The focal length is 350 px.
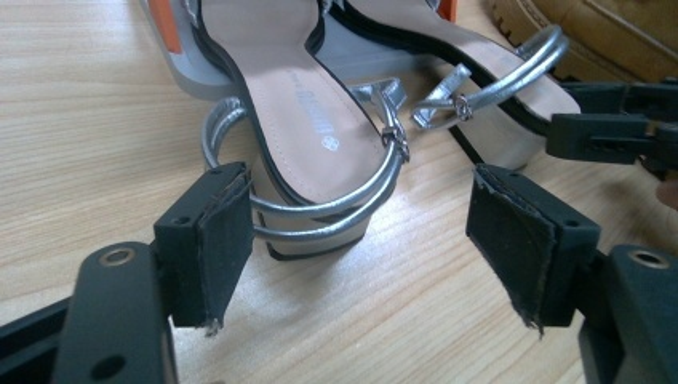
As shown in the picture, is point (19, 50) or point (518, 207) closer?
point (518, 207)

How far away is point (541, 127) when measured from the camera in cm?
19.2

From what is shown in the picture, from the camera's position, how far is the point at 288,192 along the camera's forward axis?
0.13m

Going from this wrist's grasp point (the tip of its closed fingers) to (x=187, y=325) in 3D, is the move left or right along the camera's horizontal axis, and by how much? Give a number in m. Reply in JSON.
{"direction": "left", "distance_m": 0.038}

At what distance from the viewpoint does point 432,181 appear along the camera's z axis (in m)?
0.22

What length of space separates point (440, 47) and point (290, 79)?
125mm

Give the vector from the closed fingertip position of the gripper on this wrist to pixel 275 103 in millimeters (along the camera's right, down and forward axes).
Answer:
(-32, -33, 41)

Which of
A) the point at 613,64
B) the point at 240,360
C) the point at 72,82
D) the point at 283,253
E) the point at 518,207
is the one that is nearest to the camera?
the point at 518,207

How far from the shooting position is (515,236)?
0.08 meters

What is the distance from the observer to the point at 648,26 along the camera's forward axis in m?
0.26

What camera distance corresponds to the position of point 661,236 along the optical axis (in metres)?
0.25

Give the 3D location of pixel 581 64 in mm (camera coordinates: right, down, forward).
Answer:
(219, -115, 311)

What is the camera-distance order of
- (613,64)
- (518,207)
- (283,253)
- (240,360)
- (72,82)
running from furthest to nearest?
1. (613,64)
2. (72,82)
3. (283,253)
4. (240,360)
5. (518,207)

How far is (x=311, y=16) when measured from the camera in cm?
23.0

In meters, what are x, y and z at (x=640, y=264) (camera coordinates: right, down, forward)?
(0.055, 0.013, 0.063)

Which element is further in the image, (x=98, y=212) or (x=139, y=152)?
(x=139, y=152)

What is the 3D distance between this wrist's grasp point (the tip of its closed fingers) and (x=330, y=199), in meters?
0.02

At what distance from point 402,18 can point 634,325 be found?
25.7 centimetres

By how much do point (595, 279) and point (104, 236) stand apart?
0.17 m

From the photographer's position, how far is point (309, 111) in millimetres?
149

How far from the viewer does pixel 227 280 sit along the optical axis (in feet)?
0.28

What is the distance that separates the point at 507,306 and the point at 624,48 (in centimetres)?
24.6

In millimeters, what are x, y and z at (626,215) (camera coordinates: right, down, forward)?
(211, 17, 253)

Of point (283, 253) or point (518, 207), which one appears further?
point (283, 253)

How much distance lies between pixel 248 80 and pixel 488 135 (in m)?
0.16

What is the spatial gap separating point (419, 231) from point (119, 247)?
15.2cm

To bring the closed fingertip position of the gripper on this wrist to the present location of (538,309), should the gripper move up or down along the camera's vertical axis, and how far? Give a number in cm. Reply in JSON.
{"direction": "down", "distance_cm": 3.0}
